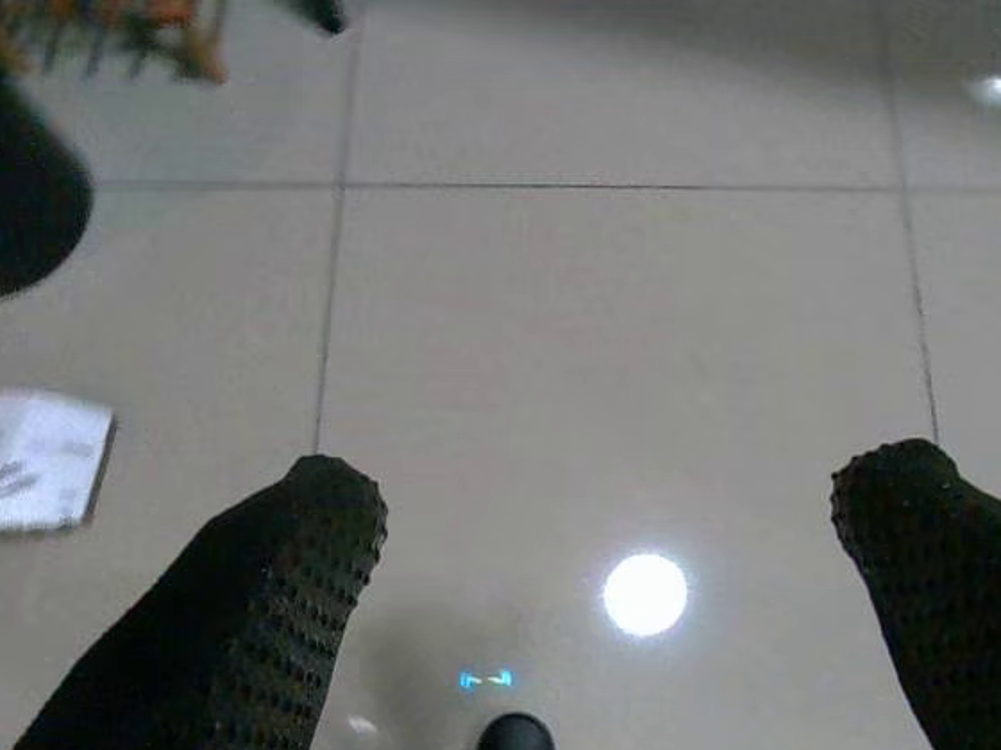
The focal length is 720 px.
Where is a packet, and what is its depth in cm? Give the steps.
Location: (42, 465)
Edges: (50, 391), (50, 531)
Apparent span = 531 - 391 = 140 px
Real span ≈ 11.9 cm
Distance from the camera = focal length × real span / apparent span = 720 × 11.9 / 140 = 61.2 cm
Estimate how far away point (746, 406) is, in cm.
67.2
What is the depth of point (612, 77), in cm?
78.1
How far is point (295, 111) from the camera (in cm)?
75.9
